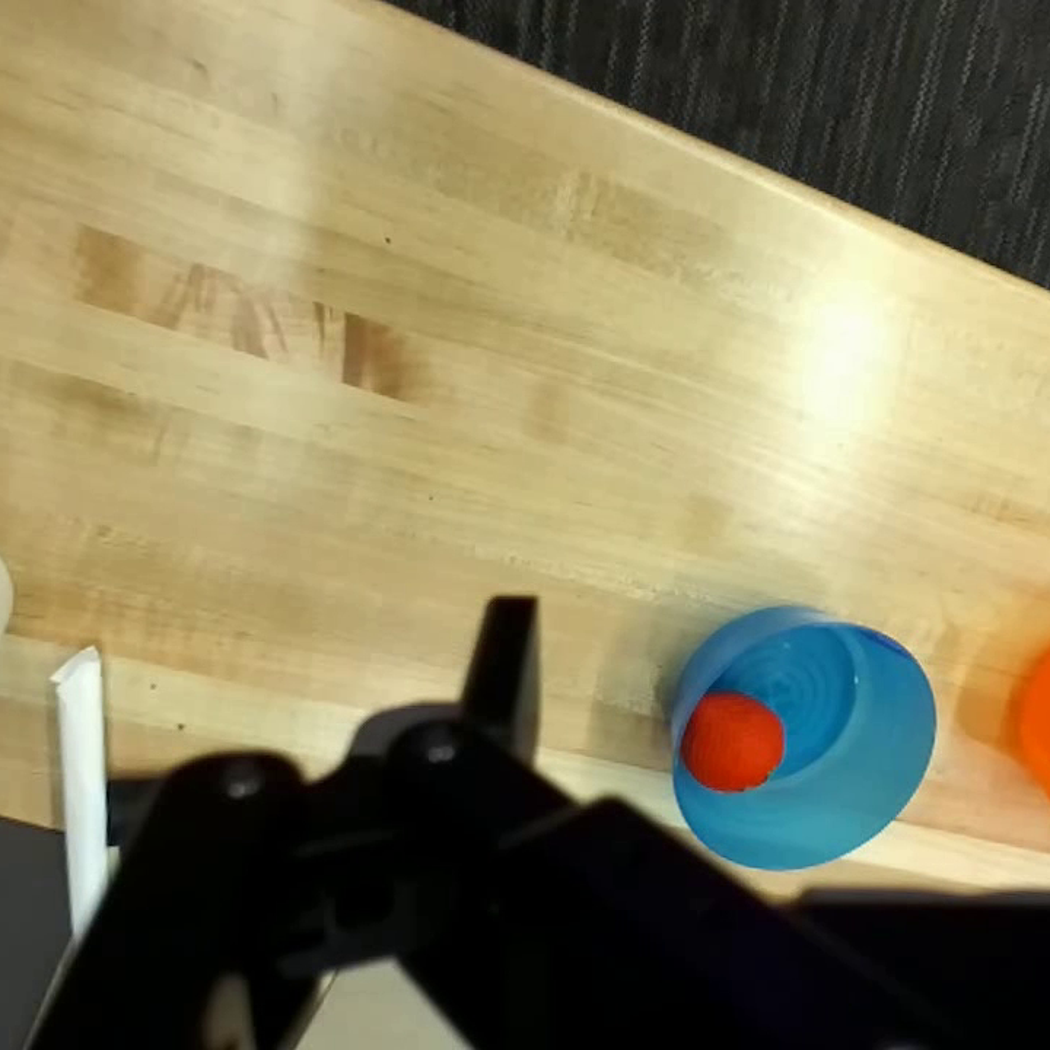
- If I drew a straight line from the round blue plastic bowl near (807, 831) to the pale butcher-block table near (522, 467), how long would it be?
A. 4.9 inches
B. 8.4 inches
C. 14.2 inches
- B
- Would you mind estimating how wide the matte red ball is?
A. 0.8 inches
B. 1.6 inches
- B
